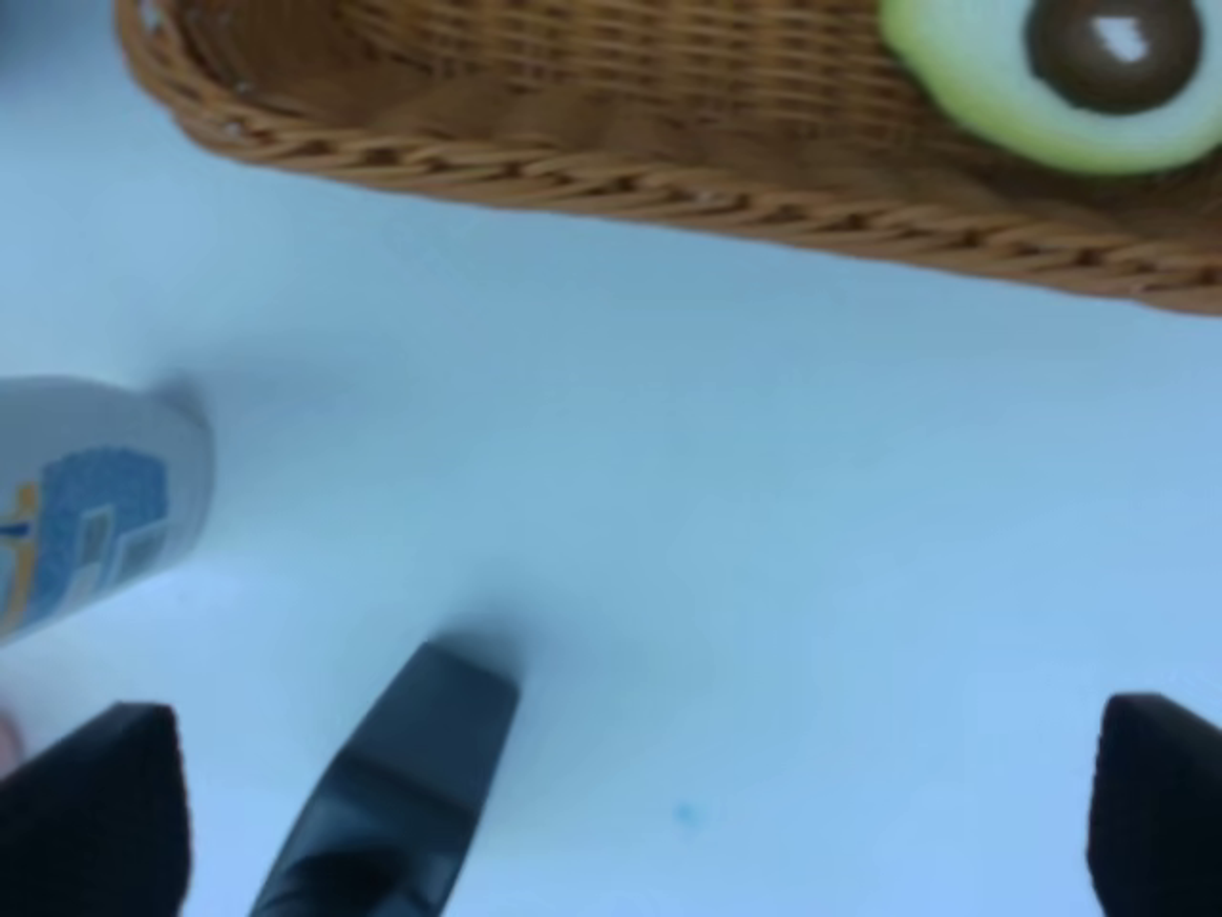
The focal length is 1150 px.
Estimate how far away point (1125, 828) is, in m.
0.11
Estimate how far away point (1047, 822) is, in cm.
33.3
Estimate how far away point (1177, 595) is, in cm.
32.6
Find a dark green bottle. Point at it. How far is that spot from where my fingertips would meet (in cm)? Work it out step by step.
Where the fingertips would meet: at (653, 761), depth: about 12.0 cm
Dark green bottle: at (390, 803), depth: about 24.0 cm
Ahead = object depth - fingertip depth = 24.0 - 12.0 = 12.0 cm
Right of the fingertips: about -5.0 cm
Down from the fingertips: about 3.9 cm
Distance = sqrt(ahead^2 + right^2 + down^2) = sqrt(12.0^2 + (-5.0)^2 + 3.9^2) = 13.6 cm
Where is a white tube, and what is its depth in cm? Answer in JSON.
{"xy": [86, 507], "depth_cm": 25.8}
